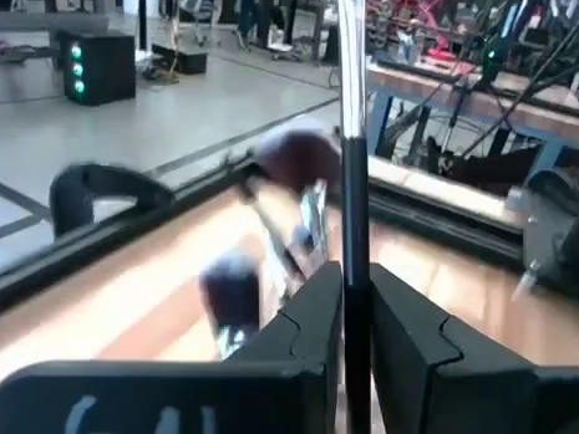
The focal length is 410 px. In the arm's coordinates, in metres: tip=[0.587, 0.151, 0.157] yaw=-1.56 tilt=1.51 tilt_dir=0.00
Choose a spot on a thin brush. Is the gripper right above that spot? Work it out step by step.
Thin brush: at (351, 123)
Where the gripper would land: below the image
Offset right in the image ≈ -0.011 m
Offset up in the image ≈ 0.001 m
Image right, in the arm's axes = (cos(yaw), sin(yaw)) = (cos(-1.56), sin(-1.56)) = (0.011, -1.000)
Image up, in the arm's axes = (-sin(yaw), cos(yaw)) = (1.000, 0.011)
Move = offset right × image right + offset up × image up = -0.011 × (0.011, -1.000) + 0.001 × (1.000, 0.011) = (0.001, 0.011) m
New position = tip + move = (0.587, 0.151) + (0.001, 0.011) = (0.588, 0.162) m
Distance to move = √(0.001² + 0.011²) = 0.011 m
Lined up (within 0.02 m)? 0.011 < 0.02, so yes
